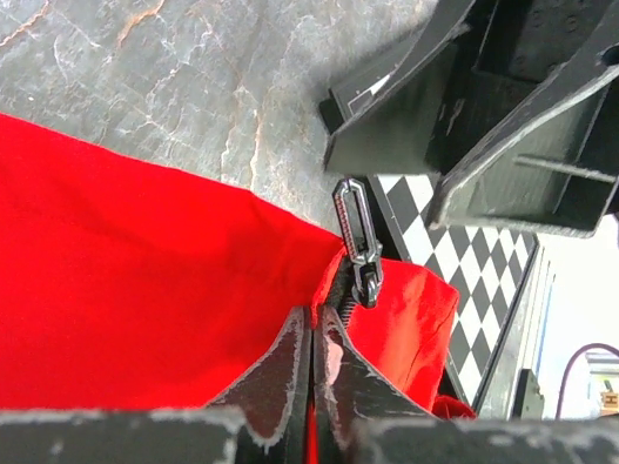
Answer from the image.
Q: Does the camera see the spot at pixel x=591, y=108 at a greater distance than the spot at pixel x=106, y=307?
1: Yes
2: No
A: 2
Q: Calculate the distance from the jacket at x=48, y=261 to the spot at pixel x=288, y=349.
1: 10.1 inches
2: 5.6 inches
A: 2
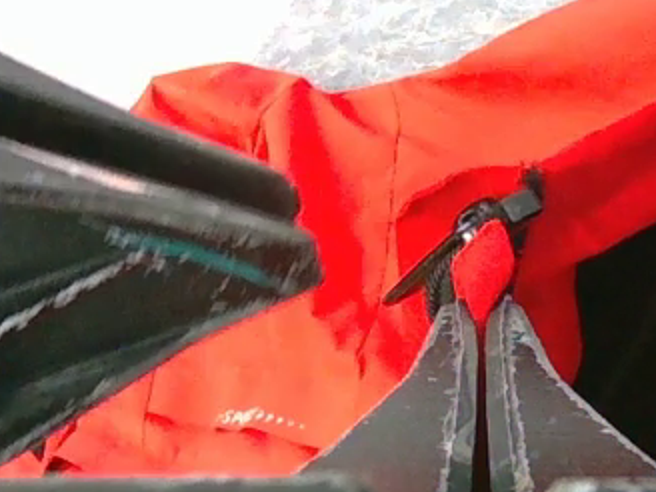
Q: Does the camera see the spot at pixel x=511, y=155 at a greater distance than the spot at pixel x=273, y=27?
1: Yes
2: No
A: 2
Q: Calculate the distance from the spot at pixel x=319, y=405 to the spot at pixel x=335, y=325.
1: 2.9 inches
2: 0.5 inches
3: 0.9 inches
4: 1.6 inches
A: 4
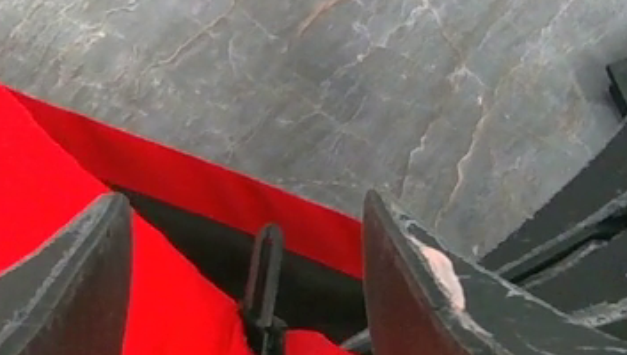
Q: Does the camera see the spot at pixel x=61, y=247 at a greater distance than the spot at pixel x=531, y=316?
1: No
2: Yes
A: 2
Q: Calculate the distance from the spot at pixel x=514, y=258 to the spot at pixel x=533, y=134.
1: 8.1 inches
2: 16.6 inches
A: 1
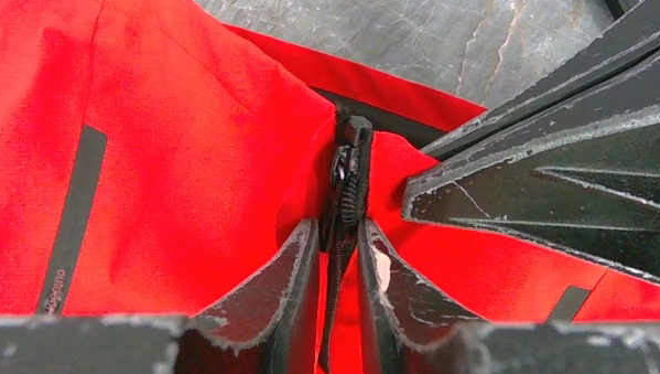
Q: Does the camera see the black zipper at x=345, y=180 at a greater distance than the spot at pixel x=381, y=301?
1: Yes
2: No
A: 1
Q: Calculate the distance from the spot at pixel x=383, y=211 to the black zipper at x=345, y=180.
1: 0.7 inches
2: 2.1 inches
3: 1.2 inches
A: 1
